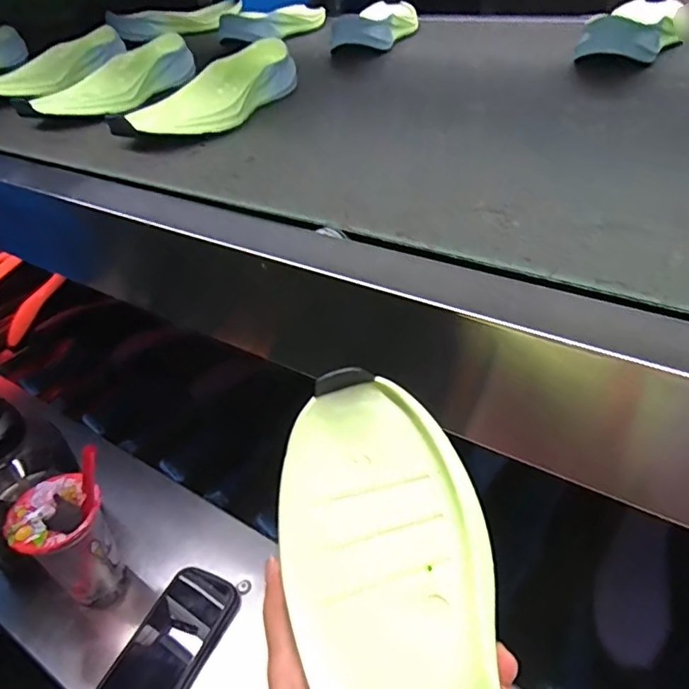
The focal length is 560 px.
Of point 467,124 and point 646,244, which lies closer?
point 646,244

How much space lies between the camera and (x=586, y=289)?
0.312 m

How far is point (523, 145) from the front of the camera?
1.586ft

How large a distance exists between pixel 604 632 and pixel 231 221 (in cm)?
55.9

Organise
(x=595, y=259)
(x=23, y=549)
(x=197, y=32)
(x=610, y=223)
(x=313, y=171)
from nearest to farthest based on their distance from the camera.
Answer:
(x=595, y=259) → (x=610, y=223) → (x=313, y=171) → (x=23, y=549) → (x=197, y=32)

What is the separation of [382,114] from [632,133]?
24.4 cm

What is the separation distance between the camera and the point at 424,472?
0.274 meters

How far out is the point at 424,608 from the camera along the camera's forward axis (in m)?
0.260

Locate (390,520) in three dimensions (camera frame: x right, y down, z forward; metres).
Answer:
(0.022, 0.086, 0.275)

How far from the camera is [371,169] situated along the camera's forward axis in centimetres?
47.1

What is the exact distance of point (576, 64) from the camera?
66.9cm

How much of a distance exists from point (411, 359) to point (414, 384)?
1.34 inches

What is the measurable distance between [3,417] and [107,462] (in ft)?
0.991

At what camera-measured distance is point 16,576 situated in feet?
2.060

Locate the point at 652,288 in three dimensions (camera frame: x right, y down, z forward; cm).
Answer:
(16.7, -3.0, 30.5)

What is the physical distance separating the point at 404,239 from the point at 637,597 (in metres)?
0.484

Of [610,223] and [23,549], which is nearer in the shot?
[610,223]

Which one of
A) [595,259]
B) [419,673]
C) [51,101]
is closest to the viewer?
[419,673]

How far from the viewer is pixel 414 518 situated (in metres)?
0.272

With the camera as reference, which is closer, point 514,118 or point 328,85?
point 514,118

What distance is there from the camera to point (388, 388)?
0.278m

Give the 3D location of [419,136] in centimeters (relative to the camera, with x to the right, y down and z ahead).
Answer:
(7.0, -19.4, 52.6)

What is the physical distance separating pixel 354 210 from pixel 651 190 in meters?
0.213
